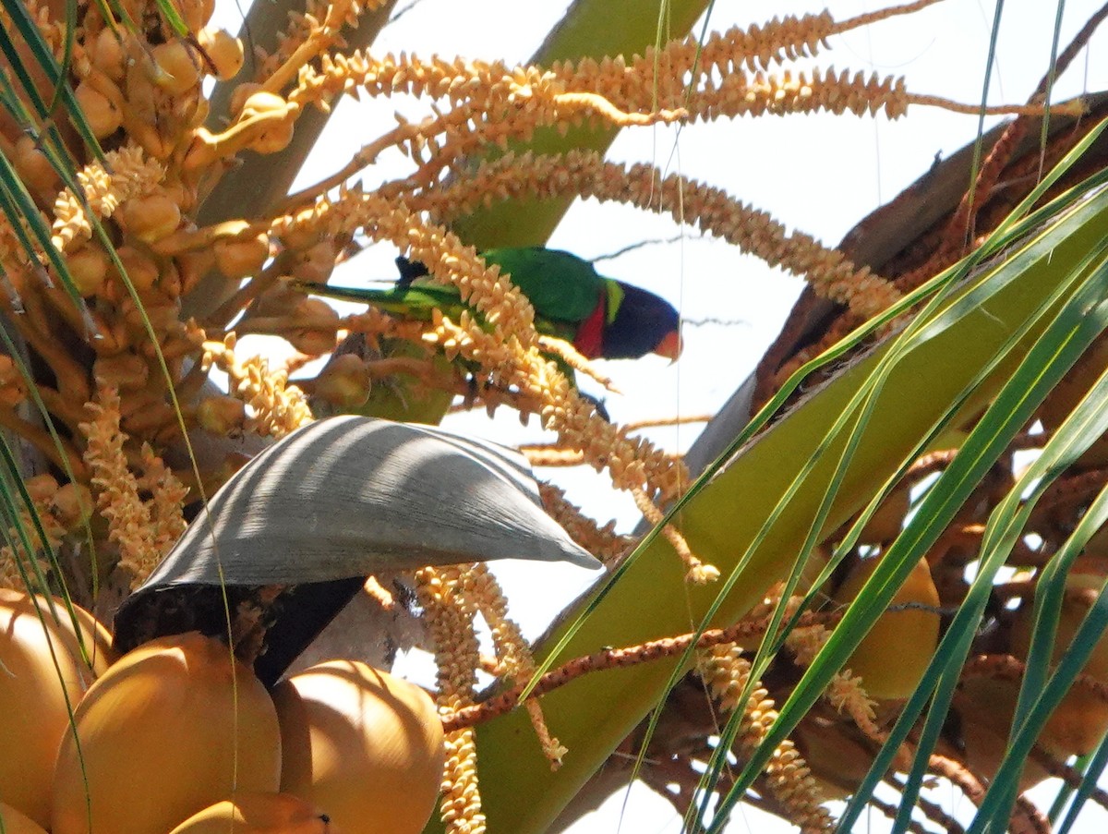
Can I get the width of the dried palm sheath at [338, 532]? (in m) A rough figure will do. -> 0.1
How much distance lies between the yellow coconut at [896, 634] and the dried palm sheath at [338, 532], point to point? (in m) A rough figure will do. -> 0.6
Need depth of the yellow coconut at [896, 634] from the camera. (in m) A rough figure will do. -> 1.7
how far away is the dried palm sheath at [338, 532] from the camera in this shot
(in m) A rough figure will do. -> 1.3
